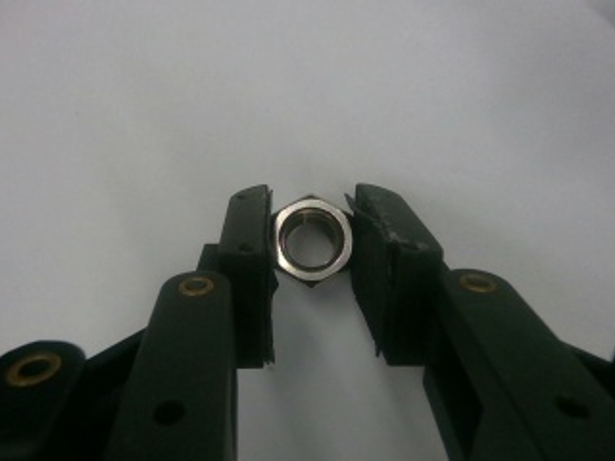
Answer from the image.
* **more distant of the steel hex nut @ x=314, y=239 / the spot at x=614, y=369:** steel hex nut @ x=314, y=239
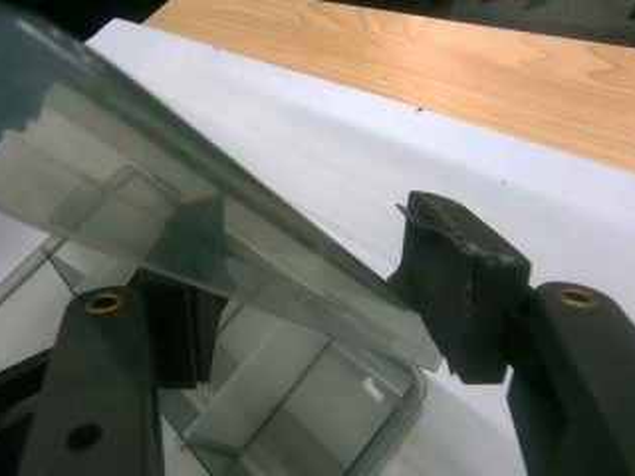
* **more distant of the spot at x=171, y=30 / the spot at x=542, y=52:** spot at x=171, y=30
